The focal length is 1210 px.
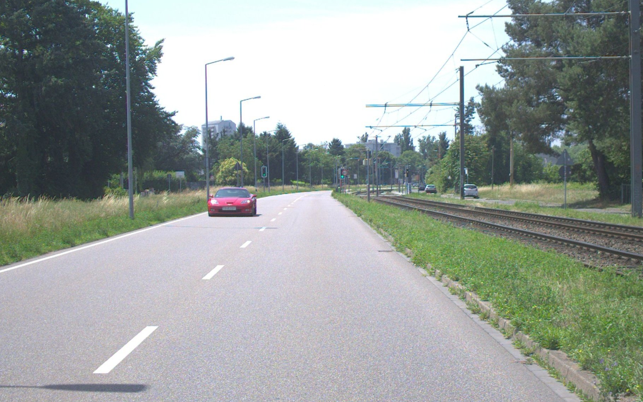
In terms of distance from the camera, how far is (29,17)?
78.6m

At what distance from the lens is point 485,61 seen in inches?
1679

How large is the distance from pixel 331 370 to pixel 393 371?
502mm

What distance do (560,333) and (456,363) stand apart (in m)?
0.98

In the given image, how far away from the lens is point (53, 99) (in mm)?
79077

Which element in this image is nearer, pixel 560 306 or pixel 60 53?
pixel 560 306

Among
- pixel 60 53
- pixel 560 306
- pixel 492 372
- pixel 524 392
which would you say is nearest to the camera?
pixel 524 392

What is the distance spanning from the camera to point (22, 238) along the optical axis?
89.4ft

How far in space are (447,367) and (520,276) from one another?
18.5 feet

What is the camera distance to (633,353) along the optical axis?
911 centimetres

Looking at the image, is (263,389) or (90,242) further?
(90,242)

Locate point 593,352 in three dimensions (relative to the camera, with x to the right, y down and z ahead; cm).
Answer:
(214, 119, 954)

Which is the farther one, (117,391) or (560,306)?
(560,306)

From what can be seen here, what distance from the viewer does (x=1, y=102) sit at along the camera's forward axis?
258 feet

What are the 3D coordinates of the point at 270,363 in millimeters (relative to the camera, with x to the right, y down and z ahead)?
(-429, 1363, 10209)

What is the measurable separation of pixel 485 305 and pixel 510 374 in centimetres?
425

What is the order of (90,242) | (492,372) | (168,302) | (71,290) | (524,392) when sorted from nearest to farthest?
(524,392), (492,372), (168,302), (71,290), (90,242)

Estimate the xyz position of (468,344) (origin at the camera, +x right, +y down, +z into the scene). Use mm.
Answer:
(1377, 1338, 11354)

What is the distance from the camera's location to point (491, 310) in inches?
531

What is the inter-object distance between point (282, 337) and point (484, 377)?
281 cm

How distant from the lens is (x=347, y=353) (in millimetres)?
10815

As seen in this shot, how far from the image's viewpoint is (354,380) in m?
9.36

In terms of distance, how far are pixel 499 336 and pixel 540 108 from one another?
210 ft
